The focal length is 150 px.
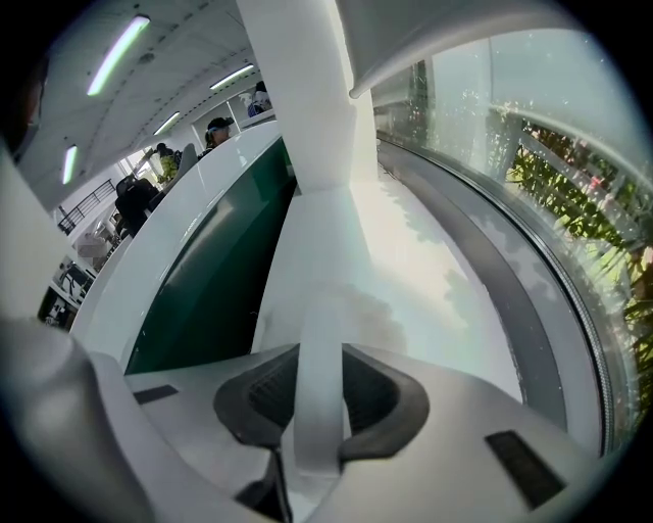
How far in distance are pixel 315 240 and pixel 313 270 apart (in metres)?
0.060

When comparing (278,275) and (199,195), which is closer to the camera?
(278,275)

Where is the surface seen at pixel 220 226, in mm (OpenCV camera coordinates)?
(-158, -57, 201)

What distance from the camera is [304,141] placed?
280mm

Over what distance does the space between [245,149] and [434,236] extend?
2.895 ft

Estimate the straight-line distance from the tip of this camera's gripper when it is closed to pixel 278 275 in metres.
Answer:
0.130

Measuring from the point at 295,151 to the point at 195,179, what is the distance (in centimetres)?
72.1

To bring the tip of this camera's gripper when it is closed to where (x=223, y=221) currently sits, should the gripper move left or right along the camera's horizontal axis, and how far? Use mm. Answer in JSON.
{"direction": "left", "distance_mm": 151}

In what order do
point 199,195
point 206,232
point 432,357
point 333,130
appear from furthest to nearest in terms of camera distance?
1. point 199,195
2. point 333,130
3. point 206,232
4. point 432,357

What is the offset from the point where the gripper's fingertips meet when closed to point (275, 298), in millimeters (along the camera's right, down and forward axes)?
(-52, -14, 64)

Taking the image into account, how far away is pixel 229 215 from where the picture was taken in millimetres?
217

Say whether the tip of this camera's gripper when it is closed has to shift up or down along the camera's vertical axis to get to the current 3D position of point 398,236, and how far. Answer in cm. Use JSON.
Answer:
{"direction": "up", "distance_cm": 9.4}

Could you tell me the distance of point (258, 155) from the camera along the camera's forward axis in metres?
0.284

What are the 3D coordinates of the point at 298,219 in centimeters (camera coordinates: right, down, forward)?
(-5.7, -9.1, 29.8)

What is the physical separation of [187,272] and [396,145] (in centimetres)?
60.4

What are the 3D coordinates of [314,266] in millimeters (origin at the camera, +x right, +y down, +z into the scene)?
(-17, 2, 209)

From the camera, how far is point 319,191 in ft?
1.187

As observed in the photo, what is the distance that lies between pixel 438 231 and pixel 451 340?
15.7 cm

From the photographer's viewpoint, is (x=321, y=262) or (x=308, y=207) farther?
(x=308, y=207)

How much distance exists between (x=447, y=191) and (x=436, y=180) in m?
0.040

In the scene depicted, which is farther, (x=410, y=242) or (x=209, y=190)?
(x=209, y=190)

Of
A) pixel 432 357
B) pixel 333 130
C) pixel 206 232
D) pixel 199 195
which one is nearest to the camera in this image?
pixel 432 357

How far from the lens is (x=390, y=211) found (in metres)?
0.252

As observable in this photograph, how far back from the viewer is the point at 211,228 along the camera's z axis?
0.605 ft

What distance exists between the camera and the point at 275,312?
0.155 m

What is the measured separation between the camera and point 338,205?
0.975ft

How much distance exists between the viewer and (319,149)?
0.962 feet
